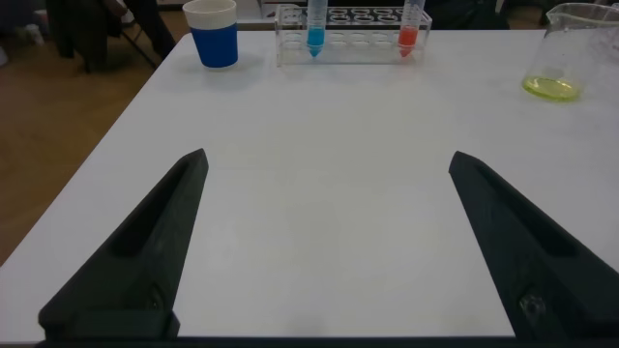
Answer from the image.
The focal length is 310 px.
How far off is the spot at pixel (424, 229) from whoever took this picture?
That's 27.4 cm.
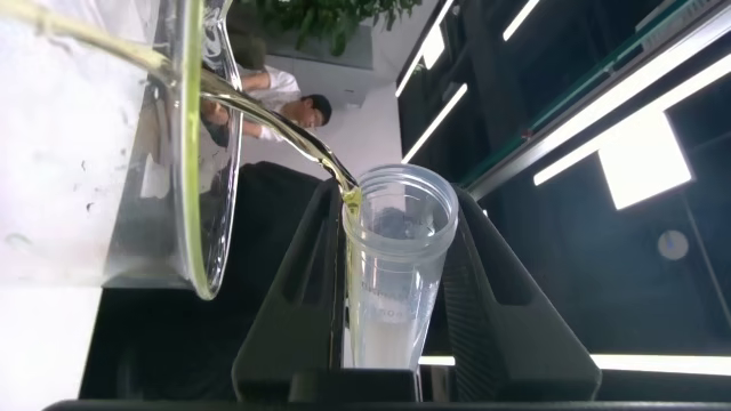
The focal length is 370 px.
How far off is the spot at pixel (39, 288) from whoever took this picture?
That's 19.4 cm.
